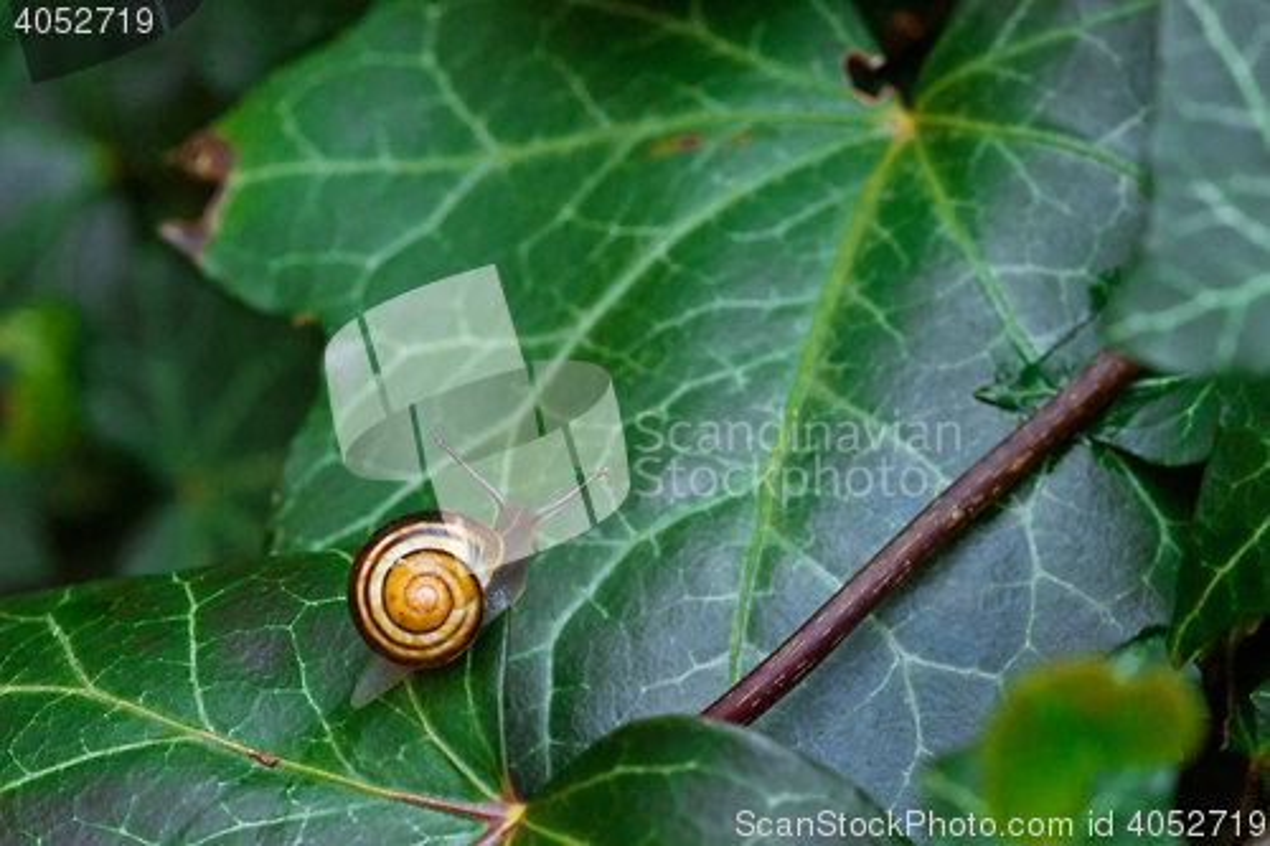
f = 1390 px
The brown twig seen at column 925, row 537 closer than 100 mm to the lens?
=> No.
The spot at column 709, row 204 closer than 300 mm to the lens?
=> Yes.
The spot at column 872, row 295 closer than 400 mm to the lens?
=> Yes.
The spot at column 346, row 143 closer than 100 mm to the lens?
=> No.
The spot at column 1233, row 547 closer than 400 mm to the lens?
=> Yes.
